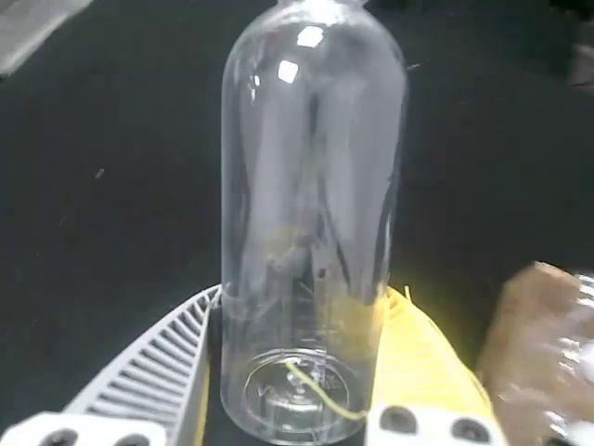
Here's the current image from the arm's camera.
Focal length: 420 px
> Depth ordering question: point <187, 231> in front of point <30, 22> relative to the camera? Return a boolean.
True
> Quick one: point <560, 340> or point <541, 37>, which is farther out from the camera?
Point <541, 37>.
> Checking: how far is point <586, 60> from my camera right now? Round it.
17 inches.
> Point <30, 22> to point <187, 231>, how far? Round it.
13 inches.
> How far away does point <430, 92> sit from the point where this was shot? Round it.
17 inches.
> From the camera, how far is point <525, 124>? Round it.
16 inches.
